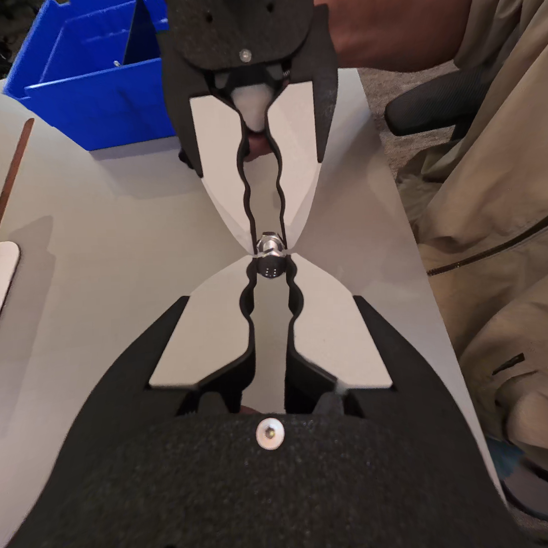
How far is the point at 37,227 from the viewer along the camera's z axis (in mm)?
346

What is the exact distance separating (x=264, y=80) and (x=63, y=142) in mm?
464

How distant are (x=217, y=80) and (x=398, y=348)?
15.4 cm

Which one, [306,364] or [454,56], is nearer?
[306,364]

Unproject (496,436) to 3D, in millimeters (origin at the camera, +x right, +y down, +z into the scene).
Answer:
(258, 188, 266)

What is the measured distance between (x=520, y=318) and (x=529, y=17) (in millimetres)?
268

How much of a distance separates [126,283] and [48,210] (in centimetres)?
20.1

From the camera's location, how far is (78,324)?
28.3 centimetres

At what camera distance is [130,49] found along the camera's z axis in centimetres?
31.0

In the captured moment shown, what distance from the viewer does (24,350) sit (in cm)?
28.3

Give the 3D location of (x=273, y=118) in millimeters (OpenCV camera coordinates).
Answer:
(0, -87, 128)

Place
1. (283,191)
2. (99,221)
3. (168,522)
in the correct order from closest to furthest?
(168,522)
(283,191)
(99,221)

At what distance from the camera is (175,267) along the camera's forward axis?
28.9 cm

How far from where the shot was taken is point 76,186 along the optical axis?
1.184 feet

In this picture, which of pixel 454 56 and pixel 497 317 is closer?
pixel 497 317

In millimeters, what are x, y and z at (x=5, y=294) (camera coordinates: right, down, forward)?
(-363, 27, 312)

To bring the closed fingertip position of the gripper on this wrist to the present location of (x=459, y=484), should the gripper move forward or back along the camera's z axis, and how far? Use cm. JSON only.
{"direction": "back", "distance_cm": 9.8}

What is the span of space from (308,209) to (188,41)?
10.4 centimetres

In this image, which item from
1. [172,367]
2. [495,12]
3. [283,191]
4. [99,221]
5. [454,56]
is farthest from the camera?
[99,221]

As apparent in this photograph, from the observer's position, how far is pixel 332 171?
0.975 feet

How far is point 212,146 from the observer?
0.431 ft

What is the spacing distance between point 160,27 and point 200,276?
16.98 inches

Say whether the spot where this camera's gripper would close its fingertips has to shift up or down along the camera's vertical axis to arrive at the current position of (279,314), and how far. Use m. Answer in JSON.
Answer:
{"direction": "down", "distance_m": 0.054}

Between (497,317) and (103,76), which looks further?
(103,76)

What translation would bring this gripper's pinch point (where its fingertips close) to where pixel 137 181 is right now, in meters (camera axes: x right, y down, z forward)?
(-0.203, -0.129, 0.201)

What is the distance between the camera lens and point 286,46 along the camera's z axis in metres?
0.12

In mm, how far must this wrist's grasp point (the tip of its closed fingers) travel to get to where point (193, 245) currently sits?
184
